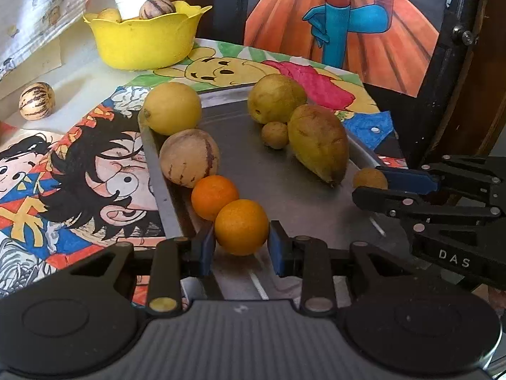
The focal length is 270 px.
10mm: is the small orange at (241, 224) wider than that? Yes.
The small orange at (241, 224) or the striped fruit at (37, 101), farther from camera? The striped fruit.
